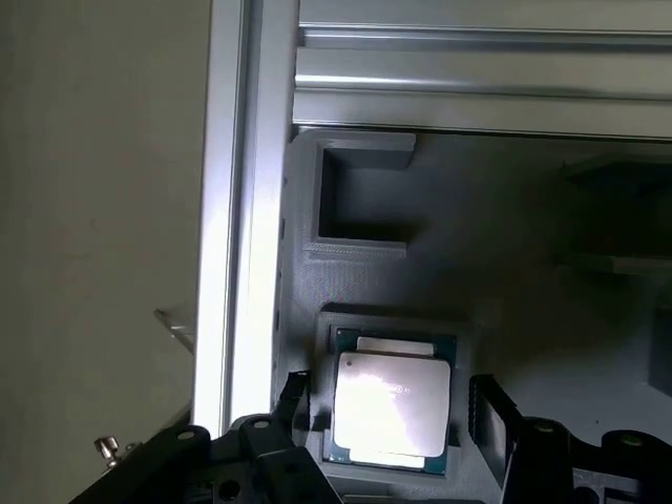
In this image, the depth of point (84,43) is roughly 38.5 in.
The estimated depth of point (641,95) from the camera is 6.1 in.
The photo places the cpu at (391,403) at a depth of 5.9 in.
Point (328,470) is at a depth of 6.3 in.
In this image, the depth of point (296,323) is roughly 6.5 in.
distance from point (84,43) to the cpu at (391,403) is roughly 46.3 in
